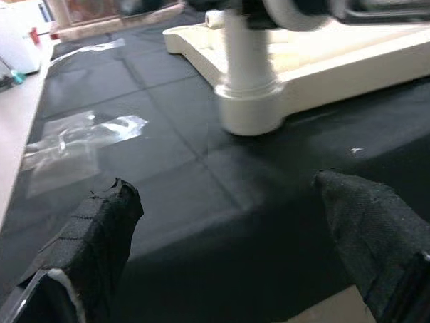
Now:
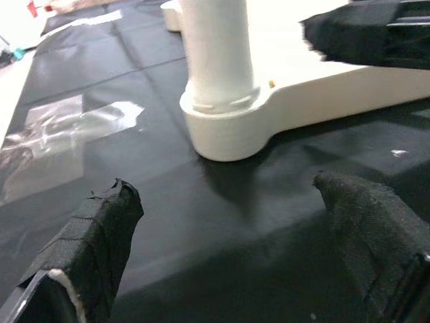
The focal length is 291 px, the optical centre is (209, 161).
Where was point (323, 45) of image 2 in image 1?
moved
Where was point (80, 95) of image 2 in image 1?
[91, 111]
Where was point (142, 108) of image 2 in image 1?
[147, 121]
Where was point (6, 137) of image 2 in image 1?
[27, 145]
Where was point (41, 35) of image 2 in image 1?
[50, 60]
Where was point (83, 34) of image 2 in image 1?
[90, 59]
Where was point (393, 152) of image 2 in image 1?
[355, 150]
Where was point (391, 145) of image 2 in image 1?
[354, 144]
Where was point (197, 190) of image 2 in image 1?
[195, 181]
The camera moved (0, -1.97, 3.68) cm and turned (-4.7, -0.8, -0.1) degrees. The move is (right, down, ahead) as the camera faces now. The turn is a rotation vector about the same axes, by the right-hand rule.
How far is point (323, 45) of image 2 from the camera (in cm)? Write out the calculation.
In image 1: it moved, so can't triangulate
Depth ≈ 14.4 cm
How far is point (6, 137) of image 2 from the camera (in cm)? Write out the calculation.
In image 1: (27, 145)
Lens distortion: small
Without the rotation = (27, 145) rotated by (4.7, 0.8, 0.1) degrees = (31, 121)
Disparity in x = 31 - 6 = 25 px
Pixels from centre = 31 - 209 = -178 px
Depth = (focal length * move right - pixels from centre * move ahead) / disparity = (291 * 0 - (-178) * 3.68) / 25 = (0 - (-655.04)) / 25 = 655.04 / 25 = 26.2 cm
